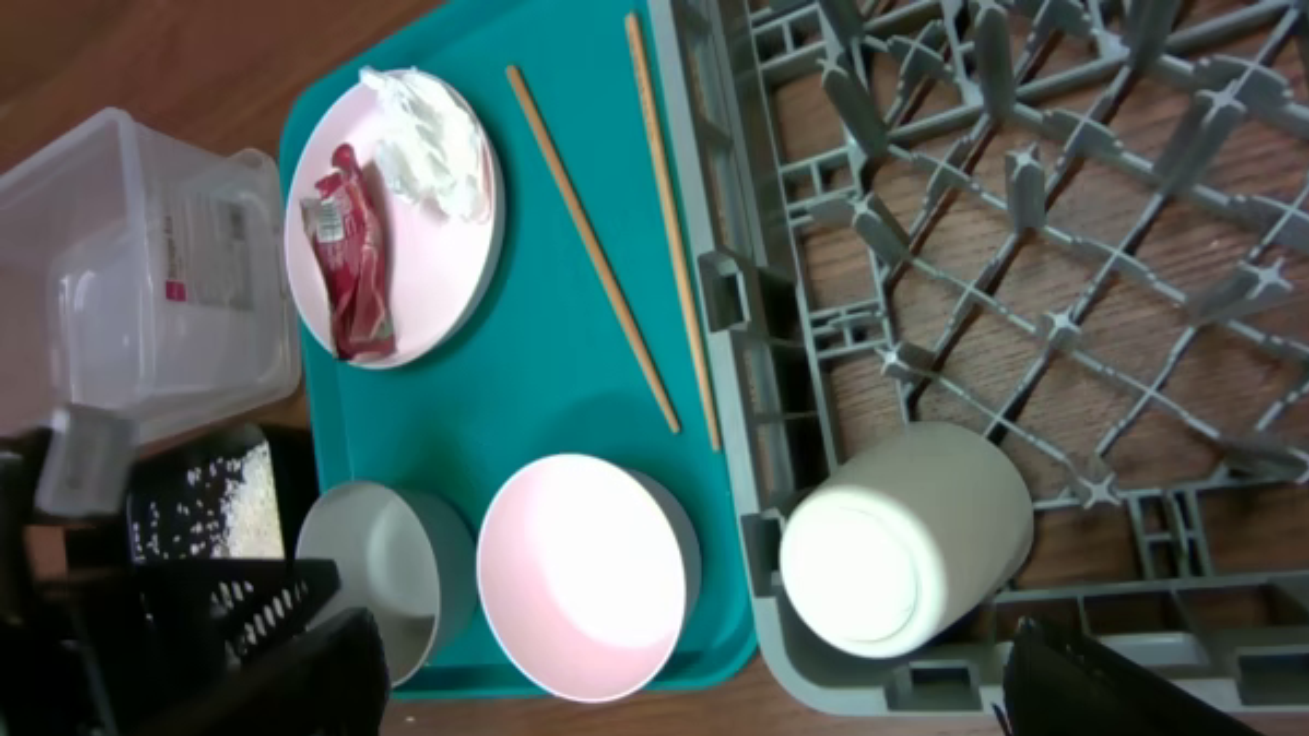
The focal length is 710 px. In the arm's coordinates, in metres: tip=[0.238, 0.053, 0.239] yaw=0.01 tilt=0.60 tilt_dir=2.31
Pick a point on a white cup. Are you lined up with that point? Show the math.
White cup: at (910, 533)
Going straight down, the gripper lands at: (874, 509)
Error right in the picture ≈ 0.010 m
Error up in the picture ≈ -0.007 m
Picture right, in the arm's axes = (cos(yaw), sin(yaw)) = (cos(0.01), sin(0.01)) = (1.000, 0.010)
Picture up, in the arm's axes = (-sin(yaw), cos(yaw)) = (-0.010, 1.000)
Move = error right × picture right + error up × picture up = 0.010 × (1.000, 0.010) + (-0.007) × (-0.010, 1.000) = (0.010, -0.007) m
New position = tip + move = (0.238, 0.053) + (0.010, -0.007) = (0.248, 0.046) m
Distance to move = √(0.010² + (-0.007)²) = 0.012 m
Lined up (within 0.02 m)? 0.012 < 0.02, so yes
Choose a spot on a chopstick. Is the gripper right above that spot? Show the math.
Chopstick: at (512, 73)
Going straight down, the gripper lands at: (874, 509)
Error right in the picture ≈ -0.234 m
Error up in the picture ≈ 0.224 m
Picture right, in the arm's axes = (cos(yaw), sin(yaw)) = (cos(0.01), sin(0.01)) = (1.000, 0.010)
Picture up, in the arm's axes = (-sin(yaw), cos(yaw)) = (-0.010, 1.000)
Move = error right × picture right + error up × picture up = -0.234 × (1.000, 0.010) + 0.224 × (-0.010, 1.000) = (-0.236, 0.222) m
New position = tip + move = (0.238, 0.053) + (-0.236, 0.222) = (0.002, 0.275) m
Distance to move = √((-0.236)² + 0.222²) = 0.324 m
Lined up (within 0.02 m)? 0.324 ≥ 0.02, so no
